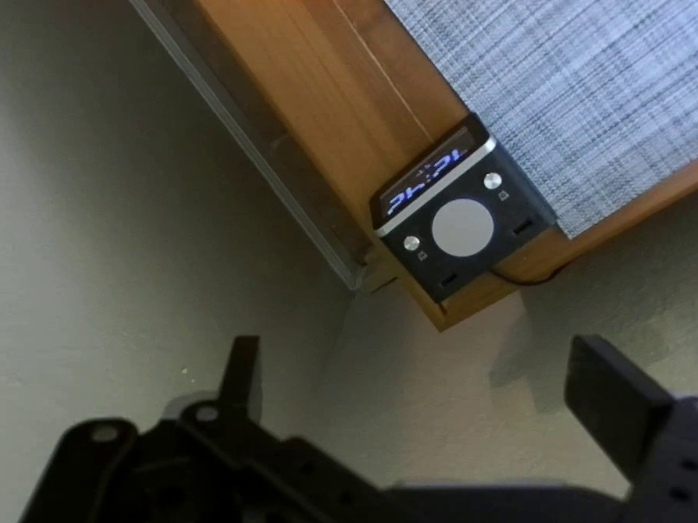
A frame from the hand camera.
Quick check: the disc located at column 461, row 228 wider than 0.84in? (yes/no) yes
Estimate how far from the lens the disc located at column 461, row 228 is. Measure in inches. Estimated at 14.8in.
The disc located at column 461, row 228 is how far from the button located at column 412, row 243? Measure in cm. Estimated: 3.4cm.
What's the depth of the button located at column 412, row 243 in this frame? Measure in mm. It's 388mm away.
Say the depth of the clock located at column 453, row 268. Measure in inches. The depth is 15.4in.
